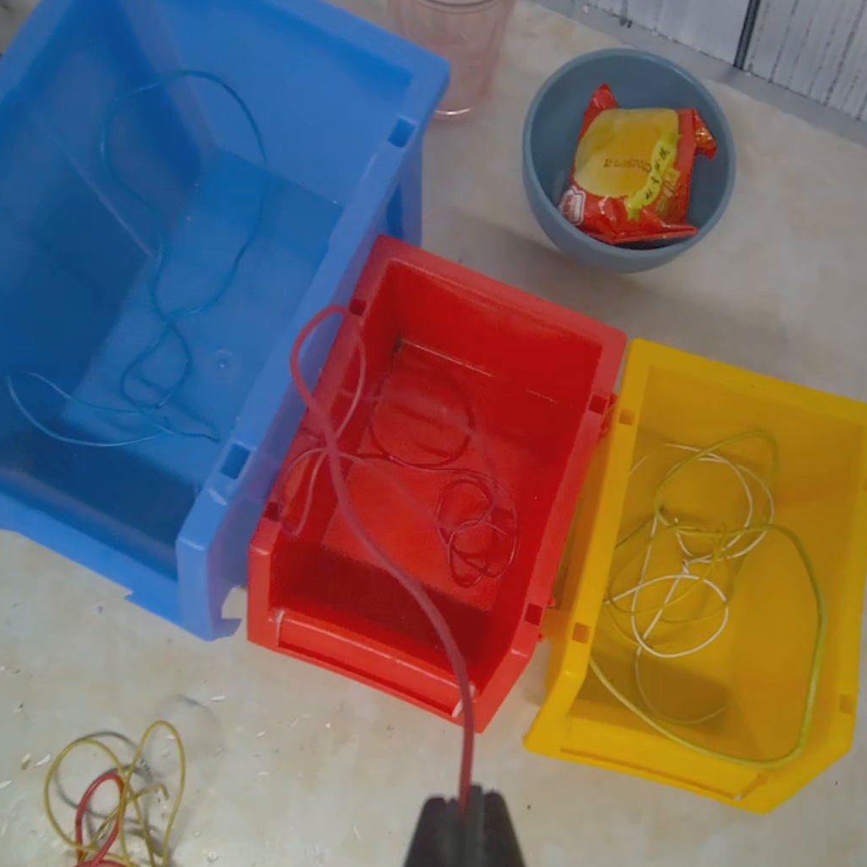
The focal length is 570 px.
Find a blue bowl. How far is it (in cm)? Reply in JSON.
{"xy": [648, 81], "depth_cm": 32.4}
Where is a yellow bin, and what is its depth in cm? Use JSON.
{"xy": [682, 700], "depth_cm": 30.7}
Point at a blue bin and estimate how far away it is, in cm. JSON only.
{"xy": [164, 184], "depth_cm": 29.8}
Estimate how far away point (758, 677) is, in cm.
28.4
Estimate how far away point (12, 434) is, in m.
0.275
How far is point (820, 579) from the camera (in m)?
0.260
